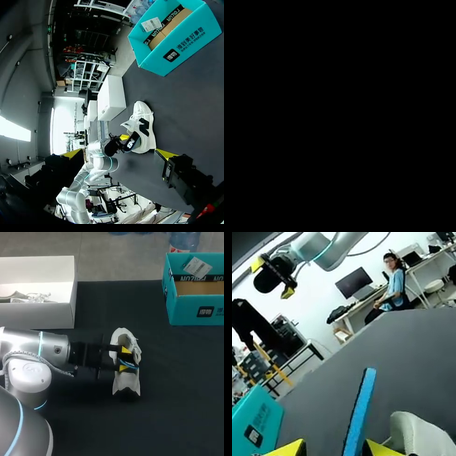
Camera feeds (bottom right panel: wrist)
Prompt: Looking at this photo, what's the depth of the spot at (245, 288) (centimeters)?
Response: About 289 centimeters.

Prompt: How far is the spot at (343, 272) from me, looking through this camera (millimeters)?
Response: It's roughly 3105 millimeters from the lens.

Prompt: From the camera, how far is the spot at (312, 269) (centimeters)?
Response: That's 302 centimeters.

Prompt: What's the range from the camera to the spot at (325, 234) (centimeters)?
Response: Close to 299 centimeters.

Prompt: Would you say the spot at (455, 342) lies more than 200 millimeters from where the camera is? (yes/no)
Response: Yes.

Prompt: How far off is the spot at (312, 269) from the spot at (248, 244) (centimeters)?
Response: That's roughly 130 centimeters.

